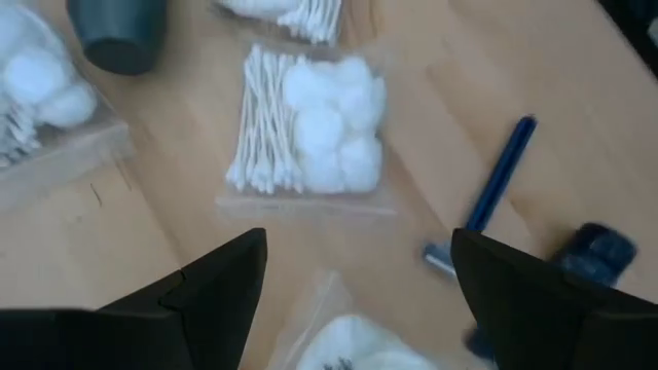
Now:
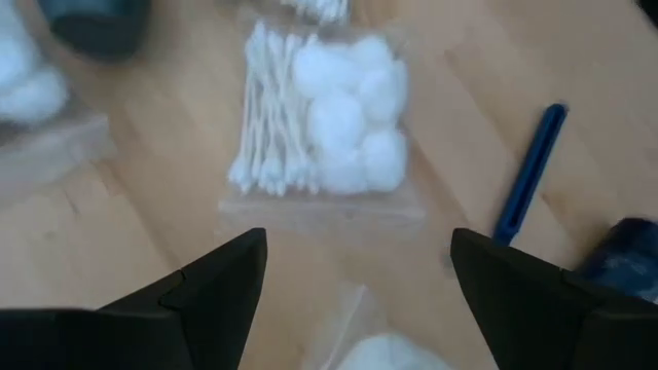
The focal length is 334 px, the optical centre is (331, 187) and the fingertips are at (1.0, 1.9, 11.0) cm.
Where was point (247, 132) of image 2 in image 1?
[243, 138]
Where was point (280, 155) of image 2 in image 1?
[270, 159]
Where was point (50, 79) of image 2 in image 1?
[83, 91]
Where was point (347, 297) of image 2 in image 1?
[322, 281]
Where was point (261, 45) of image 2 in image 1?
[257, 64]
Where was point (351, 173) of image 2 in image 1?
[330, 175]
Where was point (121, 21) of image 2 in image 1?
[141, 44]
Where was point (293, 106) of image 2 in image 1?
[283, 117]
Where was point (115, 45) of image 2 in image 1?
[135, 65]
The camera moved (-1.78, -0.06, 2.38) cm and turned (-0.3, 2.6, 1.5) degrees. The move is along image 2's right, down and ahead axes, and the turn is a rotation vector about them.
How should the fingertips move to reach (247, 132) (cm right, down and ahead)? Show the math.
Match in image 1: (243, 138)
Lens distortion: small
Corrected for the turn = (243, 138) rotated by (0.3, -2.6, -1.5) degrees = (225, 138)
Parallax in x = 225 - 247 = -22 px
Pixels from centre = 225 - 331 = -106 px
Depth = (focal length * move right - pixels from centre * move ahead) / parallax = (334 * (-1.78) - (-106) * 2.38) / (-22) = (-594.52 - (-252.28)) / (-22) = -342.24 / (-22) = 15.6 cm
Right of the camera = (x - centre x) * depth / focal length = (247 - 331) * 15.6 / 334 = -3.9 cm
Down from the camera = (y - centre y) * depth / focal length = (132 - 187) * 15.6 / 334 = -2.6 cm
From the fingertips = (right, down, depth) - fingertips = (-3.9, -2.6, 15.6) - (1.0, 1.9, 11.0) = (-4.9, -4.5, 4.6) cm
Would the fingertips close on that exact spot? no
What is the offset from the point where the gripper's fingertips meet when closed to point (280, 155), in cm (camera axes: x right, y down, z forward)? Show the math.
Match in image 1: (270, 159)
Lens distortion: small
Corrected for the turn = (270, 159) rotated by (0.3, -2.6, -1.5) degrees = (253, 159)
Parallax in x = 253 - 280 = -27 px
Pixels from centre = 253 - 331 = -78 px
Depth = (focal length * move right - pixels from centre * move ahead) / parallax = (334 * (-1.78) - (-78) * 2.38) / (-27) = (-594.52 - (-185.64)) / (-27) = -408.88 / (-27) = 15.1 cm
Right of the camera = (x - centre x) * depth / focal length = (280 - 331) * 15.1 / 334 = -2.3 cm
Down from the camera = (y - centre y) * depth / focal length = (155 - 187) * 15.1 / 334 = -1.4 cm
From the fingertips = (right, down, depth) - fingertips = (-2.3, -1.4, 15.1) - (1.0, 1.9, 11.0) = (-3.3, -3.3, 4.1) cm
Would the fingertips close on that exact spot? no
